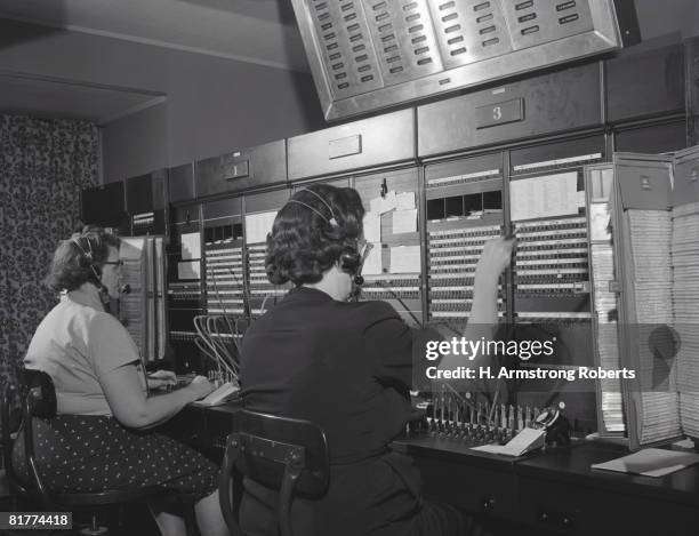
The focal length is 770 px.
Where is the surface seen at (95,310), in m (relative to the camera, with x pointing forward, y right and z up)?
(2.75, -0.90, -0.15)

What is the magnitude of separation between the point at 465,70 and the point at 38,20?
275 centimetres

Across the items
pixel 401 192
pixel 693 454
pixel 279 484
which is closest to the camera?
pixel 279 484

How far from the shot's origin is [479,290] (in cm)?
189

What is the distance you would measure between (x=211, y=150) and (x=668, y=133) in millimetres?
3452

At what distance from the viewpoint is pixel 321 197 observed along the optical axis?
188 centimetres

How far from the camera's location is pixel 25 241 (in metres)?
5.31

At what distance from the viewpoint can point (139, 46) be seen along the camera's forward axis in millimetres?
4746

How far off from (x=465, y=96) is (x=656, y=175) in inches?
32.6

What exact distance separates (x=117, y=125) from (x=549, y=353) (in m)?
4.03

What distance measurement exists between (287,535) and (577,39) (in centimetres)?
173

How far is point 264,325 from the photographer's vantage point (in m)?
1.78

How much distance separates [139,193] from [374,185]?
1.90 m

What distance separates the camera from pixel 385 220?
2965mm

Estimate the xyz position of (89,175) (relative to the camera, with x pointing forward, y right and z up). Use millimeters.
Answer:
(5637, -1894, 674)

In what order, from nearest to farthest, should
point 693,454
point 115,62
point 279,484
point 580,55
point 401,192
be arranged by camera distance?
1. point 279,484
2. point 693,454
3. point 580,55
4. point 401,192
5. point 115,62

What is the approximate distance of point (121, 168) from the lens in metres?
5.45

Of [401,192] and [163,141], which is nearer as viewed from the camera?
[401,192]

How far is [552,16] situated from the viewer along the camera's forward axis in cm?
247

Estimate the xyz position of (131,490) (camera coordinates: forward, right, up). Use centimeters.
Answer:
(269, -76, -77)

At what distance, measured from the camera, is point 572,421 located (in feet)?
7.92

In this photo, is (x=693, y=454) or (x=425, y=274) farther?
(x=425, y=274)

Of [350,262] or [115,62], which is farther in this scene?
[115,62]
